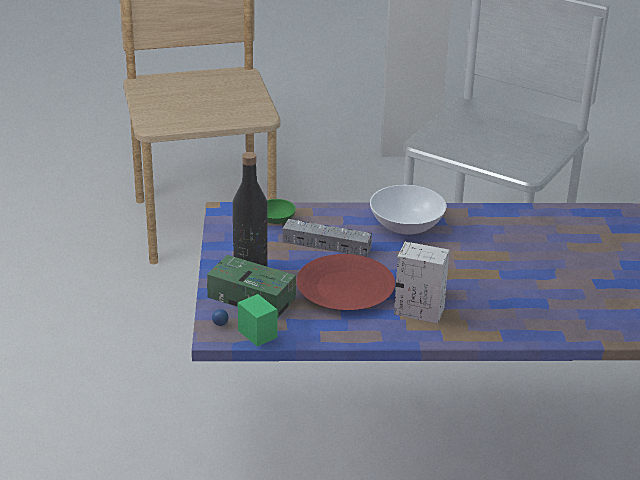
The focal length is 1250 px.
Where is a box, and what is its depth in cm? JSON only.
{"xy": [327, 237], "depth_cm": 287.7}
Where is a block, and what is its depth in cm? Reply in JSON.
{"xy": [257, 320], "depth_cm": 254.7}
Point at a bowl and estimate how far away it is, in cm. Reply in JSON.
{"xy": [407, 208], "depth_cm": 303.8}
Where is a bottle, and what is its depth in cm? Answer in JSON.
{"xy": [250, 216], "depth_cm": 268.8}
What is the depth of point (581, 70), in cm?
366.2
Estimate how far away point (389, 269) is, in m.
2.834
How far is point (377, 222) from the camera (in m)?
3.004
